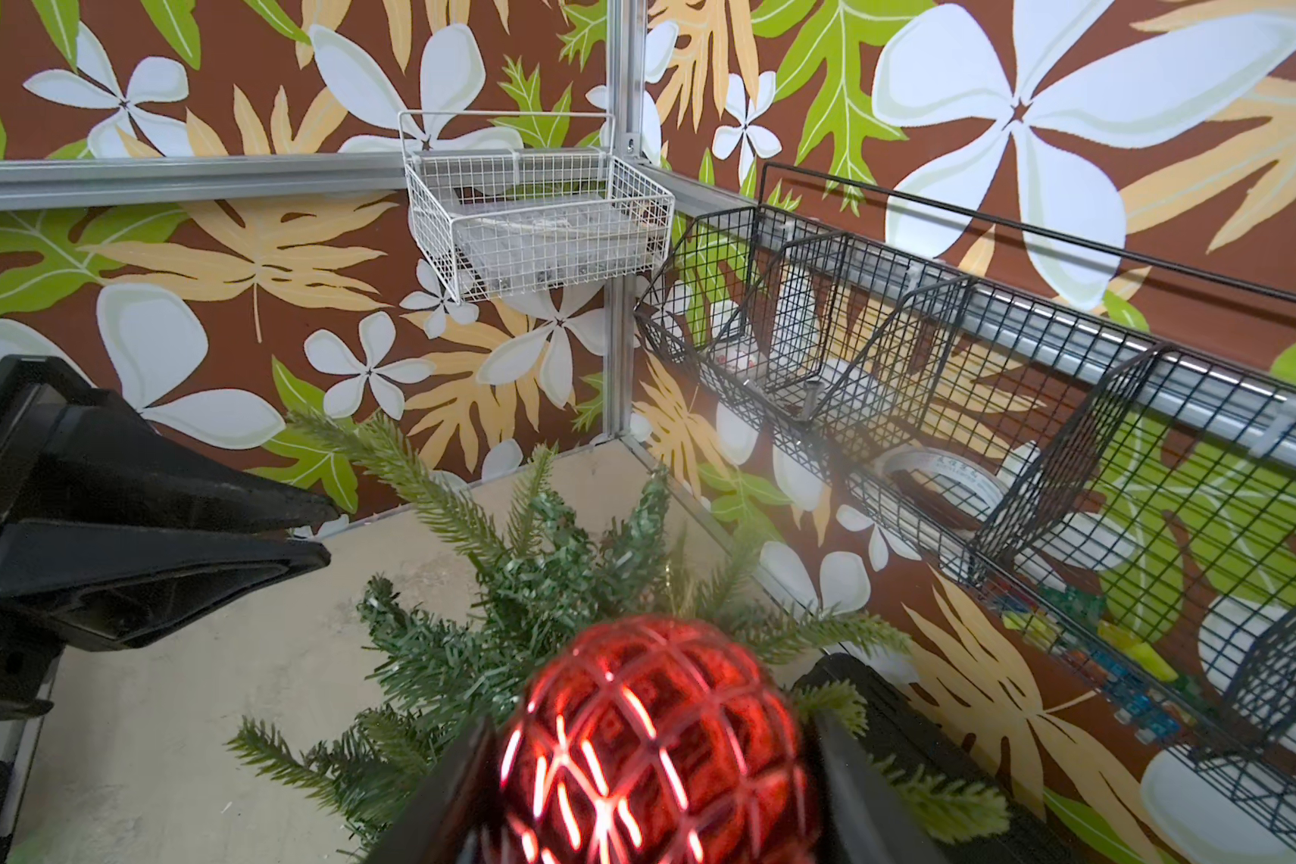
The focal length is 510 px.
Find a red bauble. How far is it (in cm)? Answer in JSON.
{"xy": [660, 800], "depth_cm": 6.6}
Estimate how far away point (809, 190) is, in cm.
48.1
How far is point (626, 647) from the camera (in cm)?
8.1
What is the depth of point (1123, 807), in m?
0.398
